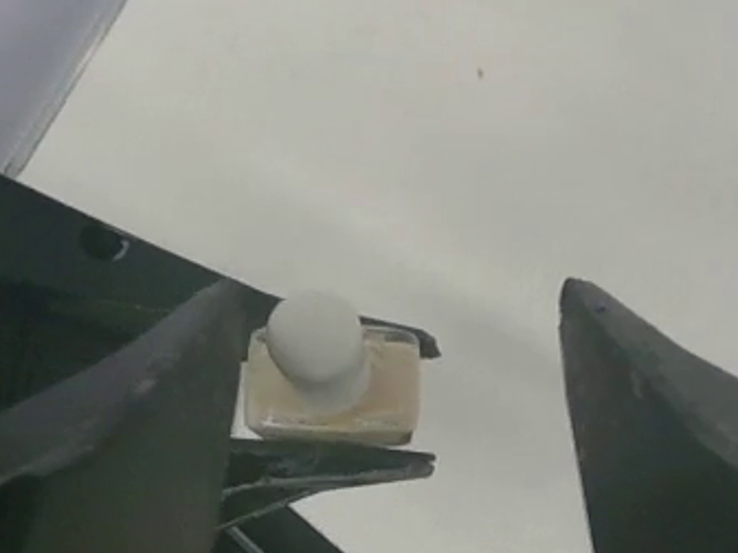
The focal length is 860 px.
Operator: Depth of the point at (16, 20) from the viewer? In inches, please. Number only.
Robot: 26.4
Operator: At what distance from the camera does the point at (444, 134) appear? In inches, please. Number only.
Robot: 19.9
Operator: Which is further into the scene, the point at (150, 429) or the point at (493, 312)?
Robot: point at (493, 312)
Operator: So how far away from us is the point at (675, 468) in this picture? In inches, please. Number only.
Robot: 3.4
